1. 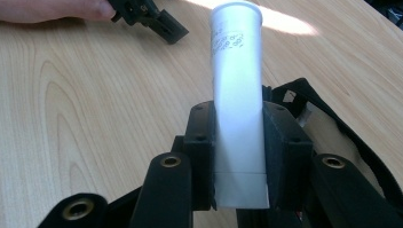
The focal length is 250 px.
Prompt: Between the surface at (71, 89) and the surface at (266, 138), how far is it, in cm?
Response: Around 21 centimeters

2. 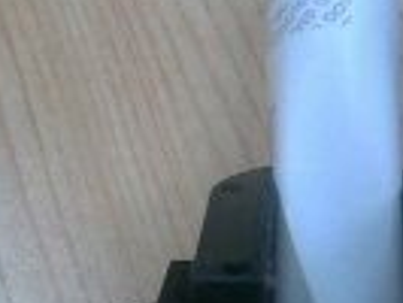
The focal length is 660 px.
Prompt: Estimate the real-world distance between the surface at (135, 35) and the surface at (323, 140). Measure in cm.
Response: Around 6 centimeters

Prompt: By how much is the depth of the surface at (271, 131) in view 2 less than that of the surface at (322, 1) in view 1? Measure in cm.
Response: 28 centimeters

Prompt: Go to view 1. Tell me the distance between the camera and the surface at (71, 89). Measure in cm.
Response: Around 24 centimeters

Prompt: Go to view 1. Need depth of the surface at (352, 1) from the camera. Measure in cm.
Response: Around 39 centimeters

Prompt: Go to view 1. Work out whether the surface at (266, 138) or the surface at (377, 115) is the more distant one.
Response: The surface at (377, 115)

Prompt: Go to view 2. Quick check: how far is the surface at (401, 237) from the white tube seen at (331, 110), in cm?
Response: Around 2 centimeters

